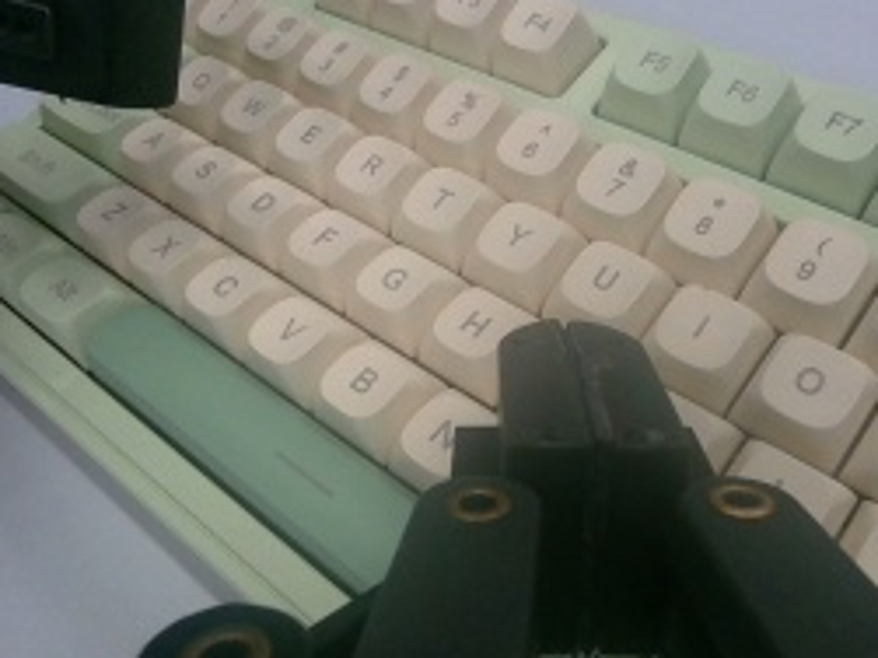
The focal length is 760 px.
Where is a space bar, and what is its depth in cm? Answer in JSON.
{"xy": [292, 470], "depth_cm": 12.4}
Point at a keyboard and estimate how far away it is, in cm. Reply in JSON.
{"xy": [452, 159], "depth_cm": 15.3}
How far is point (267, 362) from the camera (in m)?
0.14
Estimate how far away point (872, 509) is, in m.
0.11
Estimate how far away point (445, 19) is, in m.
0.17
